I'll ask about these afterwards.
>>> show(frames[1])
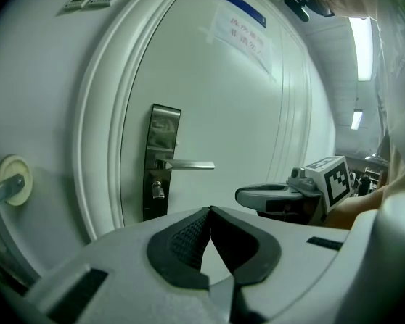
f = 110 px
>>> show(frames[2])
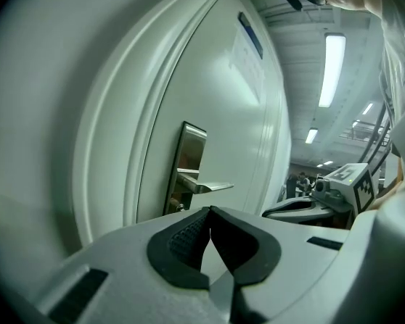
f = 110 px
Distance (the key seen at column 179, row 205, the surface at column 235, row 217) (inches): 8
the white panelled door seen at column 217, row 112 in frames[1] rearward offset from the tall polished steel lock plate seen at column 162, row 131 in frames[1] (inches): 2
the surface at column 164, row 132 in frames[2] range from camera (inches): 8
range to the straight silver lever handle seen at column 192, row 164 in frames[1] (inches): 9
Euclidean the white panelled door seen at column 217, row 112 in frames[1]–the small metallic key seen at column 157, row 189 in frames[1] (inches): 10
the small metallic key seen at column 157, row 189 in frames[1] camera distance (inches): 10
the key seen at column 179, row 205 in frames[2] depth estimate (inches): 10
